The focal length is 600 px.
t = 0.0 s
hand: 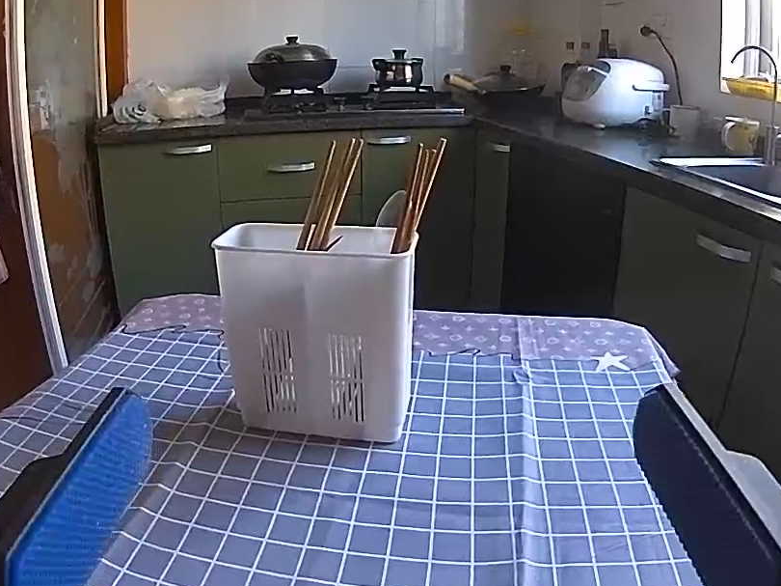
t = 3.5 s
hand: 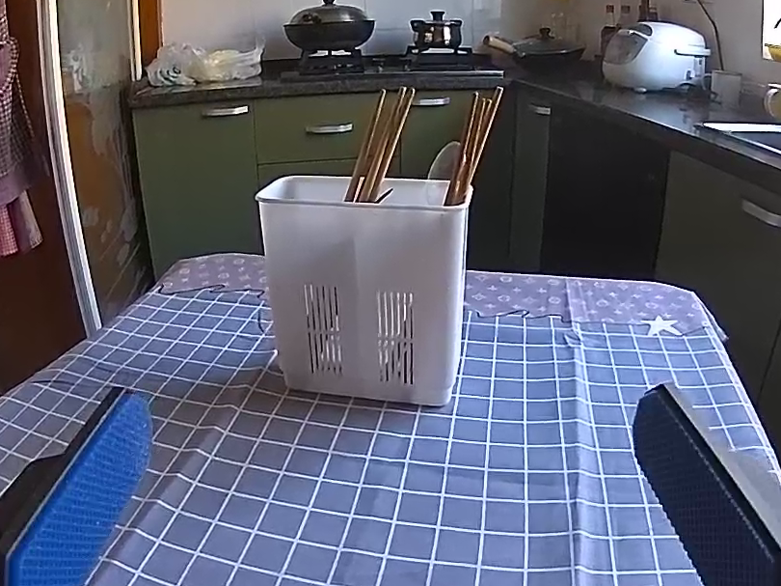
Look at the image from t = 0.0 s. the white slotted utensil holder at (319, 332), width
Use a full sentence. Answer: The real-world width of the white slotted utensil holder at (319, 332) is close to 14.0 cm.
